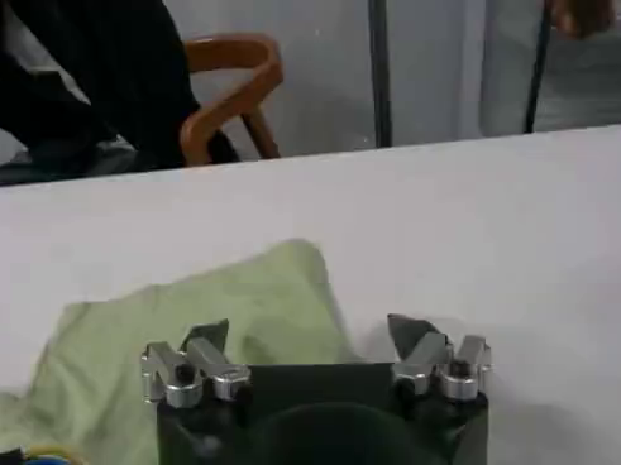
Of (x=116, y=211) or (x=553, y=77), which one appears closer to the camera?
(x=116, y=211)

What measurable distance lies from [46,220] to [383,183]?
32.0cm

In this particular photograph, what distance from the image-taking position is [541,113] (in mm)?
886

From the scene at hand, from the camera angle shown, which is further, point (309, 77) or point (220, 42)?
point (309, 77)

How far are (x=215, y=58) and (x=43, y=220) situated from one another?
0.947 meters

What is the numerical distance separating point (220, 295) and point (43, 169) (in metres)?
0.791

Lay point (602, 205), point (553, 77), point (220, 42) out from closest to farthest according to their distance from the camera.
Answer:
1. point (602, 205)
2. point (553, 77)
3. point (220, 42)

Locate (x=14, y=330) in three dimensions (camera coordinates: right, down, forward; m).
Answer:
(-0.199, 0.066, 0.272)

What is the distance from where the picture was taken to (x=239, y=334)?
0.242 meters

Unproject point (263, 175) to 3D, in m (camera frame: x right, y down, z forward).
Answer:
(-0.045, -0.055, 0.399)

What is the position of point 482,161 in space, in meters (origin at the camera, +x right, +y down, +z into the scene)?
(0.145, -0.060, 0.359)

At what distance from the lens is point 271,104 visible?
1689 mm

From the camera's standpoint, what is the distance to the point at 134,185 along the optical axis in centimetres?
42.6

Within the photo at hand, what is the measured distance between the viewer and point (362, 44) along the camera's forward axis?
59.98 inches

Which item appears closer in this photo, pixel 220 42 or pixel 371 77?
pixel 220 42

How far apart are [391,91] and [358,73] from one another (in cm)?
14.1

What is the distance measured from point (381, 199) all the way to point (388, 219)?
29mm

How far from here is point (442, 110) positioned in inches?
63.90

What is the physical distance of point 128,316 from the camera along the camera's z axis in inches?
10.53

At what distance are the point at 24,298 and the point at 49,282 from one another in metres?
0.020

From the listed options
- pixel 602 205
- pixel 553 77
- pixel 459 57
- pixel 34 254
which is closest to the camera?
pixel 602 205

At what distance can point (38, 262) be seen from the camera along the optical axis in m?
0.337

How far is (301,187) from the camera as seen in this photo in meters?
0.368
